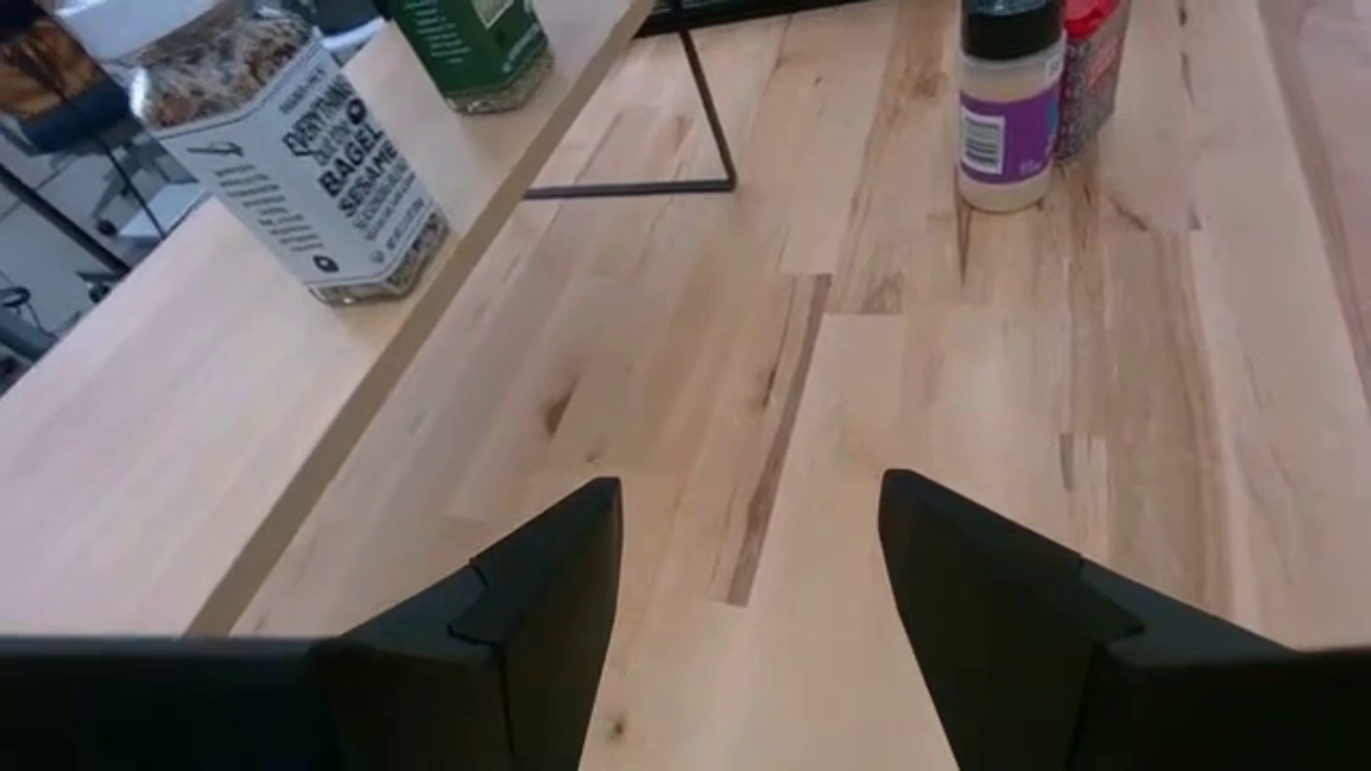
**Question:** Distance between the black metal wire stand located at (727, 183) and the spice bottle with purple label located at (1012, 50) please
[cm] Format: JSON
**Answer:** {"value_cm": 19.8}

